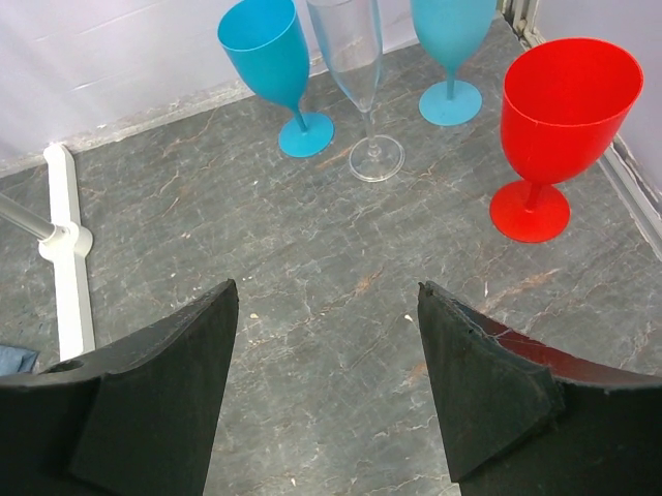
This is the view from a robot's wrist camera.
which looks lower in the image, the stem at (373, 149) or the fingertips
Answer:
The fingertips are lower in the image.
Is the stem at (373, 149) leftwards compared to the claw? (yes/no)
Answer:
No.
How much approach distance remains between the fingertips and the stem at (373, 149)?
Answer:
315 mm along the approach axis.
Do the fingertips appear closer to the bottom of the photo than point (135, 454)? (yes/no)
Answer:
No.
